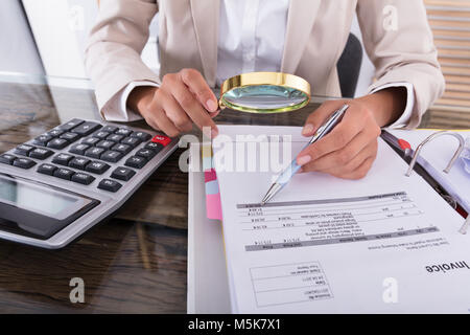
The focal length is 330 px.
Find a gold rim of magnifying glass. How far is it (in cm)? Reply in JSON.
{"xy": [264, 81], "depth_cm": 30.7}
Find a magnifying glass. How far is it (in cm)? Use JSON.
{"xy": [264, 92], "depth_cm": 33.7}
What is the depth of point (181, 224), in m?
0.295
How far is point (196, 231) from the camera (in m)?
0.282
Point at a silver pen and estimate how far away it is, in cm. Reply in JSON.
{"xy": [294, 163], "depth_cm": 32.5}
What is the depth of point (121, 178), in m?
0.316
